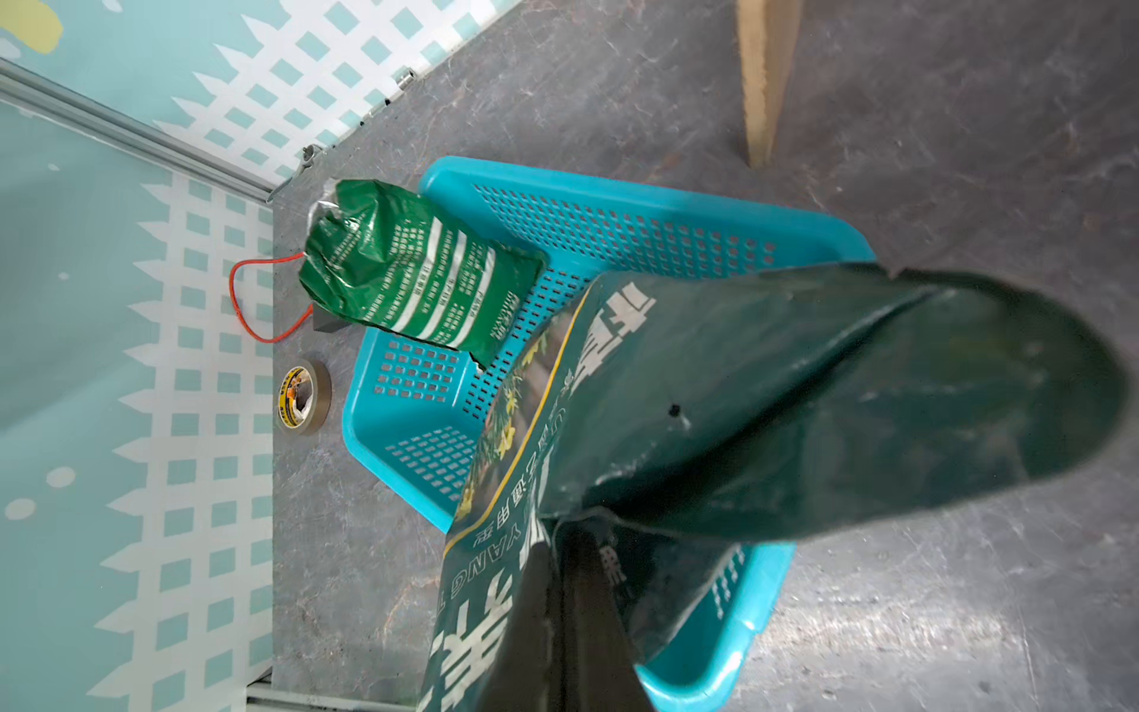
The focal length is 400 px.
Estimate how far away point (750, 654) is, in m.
0.29
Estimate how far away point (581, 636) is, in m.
0.07
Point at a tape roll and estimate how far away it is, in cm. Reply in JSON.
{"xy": [306, 387], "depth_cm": 56.5}
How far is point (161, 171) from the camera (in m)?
0.61
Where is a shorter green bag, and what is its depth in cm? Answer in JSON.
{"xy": [401, 270], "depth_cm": 32.1}
